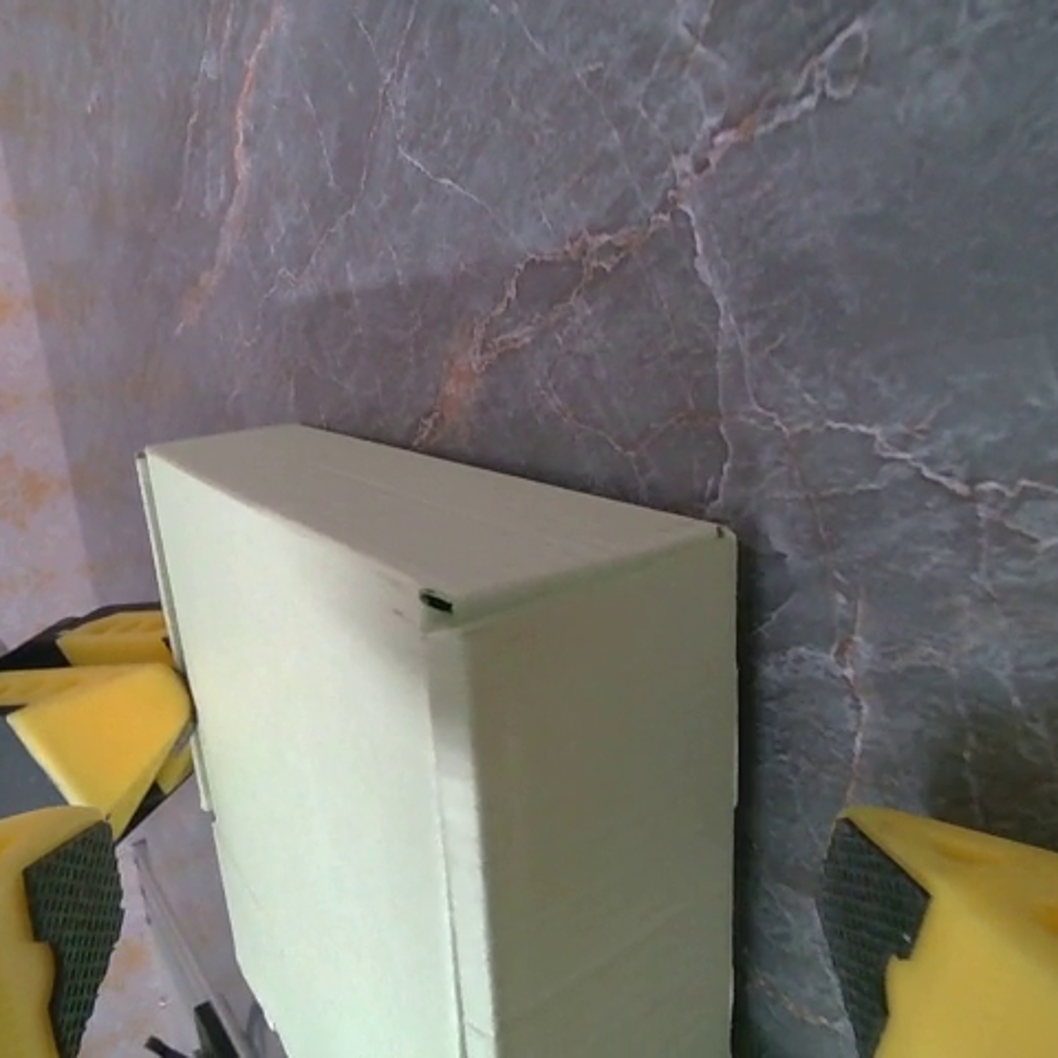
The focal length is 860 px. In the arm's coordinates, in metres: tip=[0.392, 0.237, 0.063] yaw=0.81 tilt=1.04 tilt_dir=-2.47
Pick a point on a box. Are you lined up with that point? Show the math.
Box: at (463, 673)
Spot straight below the gripper: (523, 823)
Error right in the image ≈ -0.002 m
Error up in the image ≈ 0.021 m
Image right, in the arm's axes = (cos(yaw), sin(yaw)) = (cos(0.81), sin(0.81)) = (0.689, 0.724)
Image up, in the arm's axes = (-sin(yaw), cos(yaw)) = (-0.724, 0.689)
Move = error right × image right + error up × image up = -0.002 × (0.689, 0.724) + 0.021 × (-0.724, 0.689) = (-0.017, 0.013) m
New position = tip + move = (0.392, 0.237) + (-0.017, 0.013) = (0.375, 0.250) m
Distance to move = √((-0.017)² + 0.013²) = 0.021 m
Lined up (within 0.02 m)? 0.021 ≥ 0.02, so no
